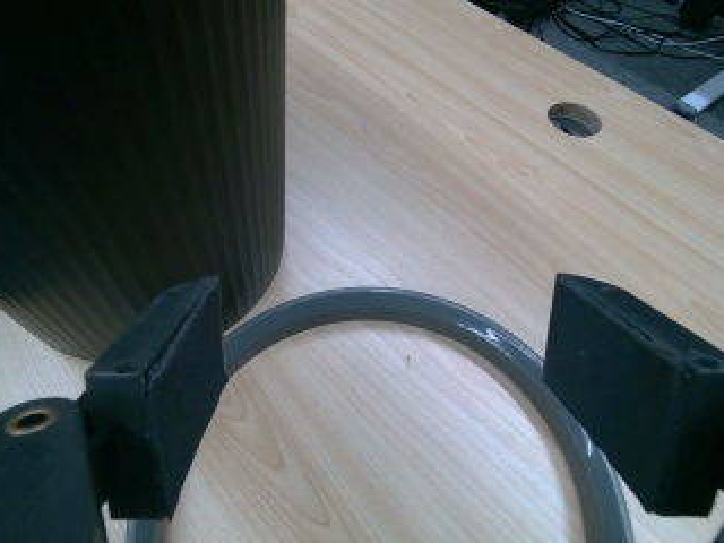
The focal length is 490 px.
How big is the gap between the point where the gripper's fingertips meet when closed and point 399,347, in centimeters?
21.4

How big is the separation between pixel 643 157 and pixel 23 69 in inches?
18.35

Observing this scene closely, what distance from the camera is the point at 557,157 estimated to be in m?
0.437

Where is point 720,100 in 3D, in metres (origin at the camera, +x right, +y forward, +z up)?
(1.141, 1.613, 0.545)

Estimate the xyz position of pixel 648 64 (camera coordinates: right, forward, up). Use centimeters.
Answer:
(96.9, 170.6, 70.3)

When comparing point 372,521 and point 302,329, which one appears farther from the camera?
point 302,329

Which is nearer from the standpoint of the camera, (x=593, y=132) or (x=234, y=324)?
(x=234, y=324)

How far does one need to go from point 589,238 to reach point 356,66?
275 mm

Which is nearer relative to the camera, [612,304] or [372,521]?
[612,304]

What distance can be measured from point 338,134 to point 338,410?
246mm

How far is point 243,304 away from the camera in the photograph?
1.025 ft

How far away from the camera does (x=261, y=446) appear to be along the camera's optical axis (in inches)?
11.00

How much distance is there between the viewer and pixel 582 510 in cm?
27.5

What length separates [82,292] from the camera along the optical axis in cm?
22.3

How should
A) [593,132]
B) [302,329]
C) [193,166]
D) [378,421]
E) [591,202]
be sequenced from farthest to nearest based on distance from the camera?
[593,132] > [591,202] > [302,329] > [378,421] > [193,166]

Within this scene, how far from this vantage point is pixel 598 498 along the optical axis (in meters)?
0.264

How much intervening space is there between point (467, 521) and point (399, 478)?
0.041 m

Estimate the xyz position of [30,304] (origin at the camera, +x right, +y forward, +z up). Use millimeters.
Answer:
(-161, 229, -16)

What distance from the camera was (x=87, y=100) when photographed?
14.6 cm

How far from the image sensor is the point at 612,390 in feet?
0.272

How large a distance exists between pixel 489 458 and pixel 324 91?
1.141ft

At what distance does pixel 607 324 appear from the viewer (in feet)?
0.273

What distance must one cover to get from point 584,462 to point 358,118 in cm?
32.3

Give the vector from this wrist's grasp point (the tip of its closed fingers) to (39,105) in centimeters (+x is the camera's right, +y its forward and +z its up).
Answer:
(-9.8, 2.6, 5.5)

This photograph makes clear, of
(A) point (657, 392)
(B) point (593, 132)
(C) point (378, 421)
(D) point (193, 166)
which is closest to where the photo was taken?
(A) point (657, 392)

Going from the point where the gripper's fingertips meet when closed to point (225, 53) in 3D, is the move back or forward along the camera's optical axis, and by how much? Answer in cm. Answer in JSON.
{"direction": "forward", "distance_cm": 5.9}

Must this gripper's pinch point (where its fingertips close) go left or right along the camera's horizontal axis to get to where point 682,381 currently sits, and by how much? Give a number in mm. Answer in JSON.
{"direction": "right", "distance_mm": 40}
